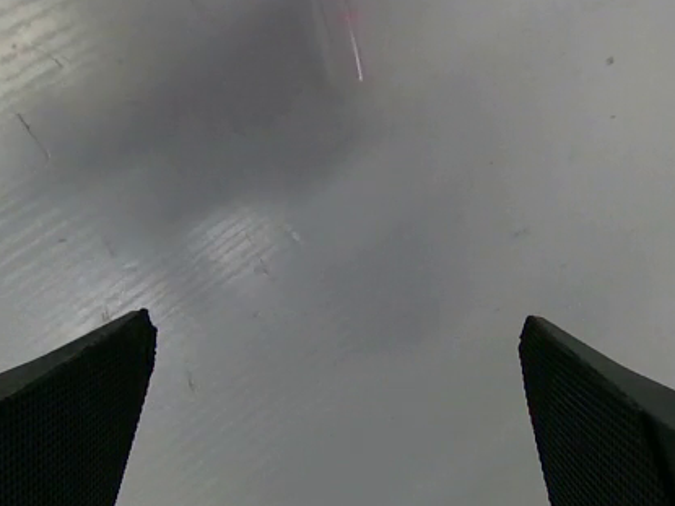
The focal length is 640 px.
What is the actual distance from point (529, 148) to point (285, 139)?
9.6cm

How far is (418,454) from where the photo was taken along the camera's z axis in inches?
10.95

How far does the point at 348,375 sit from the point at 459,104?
112mm

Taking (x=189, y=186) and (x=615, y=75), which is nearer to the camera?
(x=189, y=186)

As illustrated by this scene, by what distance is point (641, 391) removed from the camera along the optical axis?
9.6 centimetres

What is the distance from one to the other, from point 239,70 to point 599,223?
16.2 cm

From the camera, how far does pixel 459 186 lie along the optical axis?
0.783 feet

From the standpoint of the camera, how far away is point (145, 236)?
0.21 m

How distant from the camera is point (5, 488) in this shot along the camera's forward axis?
90mm

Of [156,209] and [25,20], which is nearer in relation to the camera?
[25,20]

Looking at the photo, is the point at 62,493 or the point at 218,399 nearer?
the point at 62,493

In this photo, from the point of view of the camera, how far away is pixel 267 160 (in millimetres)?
213

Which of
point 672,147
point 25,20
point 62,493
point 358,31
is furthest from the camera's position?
point 672,147

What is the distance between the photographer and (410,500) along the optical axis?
28.6 centimetres

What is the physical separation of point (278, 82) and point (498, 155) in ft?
0.29

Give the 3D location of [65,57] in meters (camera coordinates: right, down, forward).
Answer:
(-0.078, -0.056, 0.186)

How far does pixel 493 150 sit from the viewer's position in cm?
23.8

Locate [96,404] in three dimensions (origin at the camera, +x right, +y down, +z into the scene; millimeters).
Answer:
(-44, 28, 119)

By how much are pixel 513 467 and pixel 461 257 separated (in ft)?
0.38

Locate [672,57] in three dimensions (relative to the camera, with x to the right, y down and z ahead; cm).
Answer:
(13.4, -7.8, 24.8)

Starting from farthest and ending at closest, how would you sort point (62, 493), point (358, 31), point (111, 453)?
point (358, 31) → point (111, 453) → point (62, 493)

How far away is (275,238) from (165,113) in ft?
0.18

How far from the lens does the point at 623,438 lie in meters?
0.09
